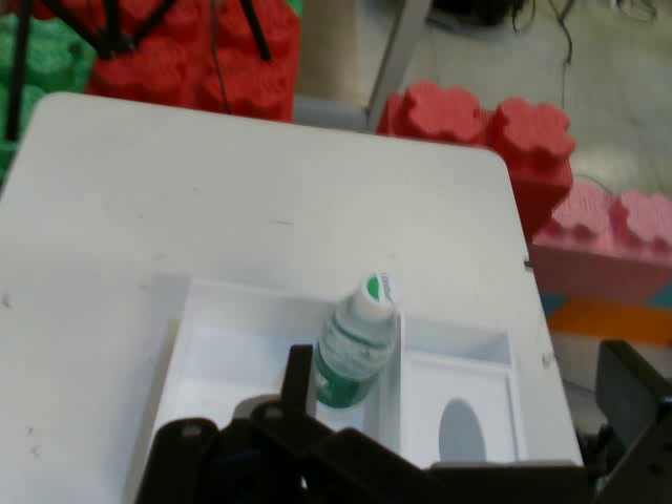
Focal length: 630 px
Operator: dist the point at (320, 315) to the white box @ (243, 358)? (in centimeters)
Robot: about 8.7 centimeters
Operator: dist the point at (195, 274) to the point at (285, 281)? (in centimeters)
Robot: about 9.3 centimeters
Operator: dist the point at (341, 25) to the point at (227, 29)? (in centimeters)
Robot: about 102.0 centimeters
Operator: dist the point at (630, 301) to the point at (613, 24)? (in centimeters)
Robot: about 160.2 centimeters
Operator: Find which of the point at (227, 29) and the point at (195, 274) lies farther from the camera.
Robot: the point at (227, 29)
Operator: Work out how far the point at (613, 24) is from the camera's viewpoint. (in centimeters)
Robot: about 253.8 centimeters
Operator: So how far away from us is the white box @ (243, 358) in this picture? (in centimeters)
Robot: about 60.8 centimeters
Operator: depth of the point at (320, 315)
(in centimeters)
Robot: about 59.6 centimeters
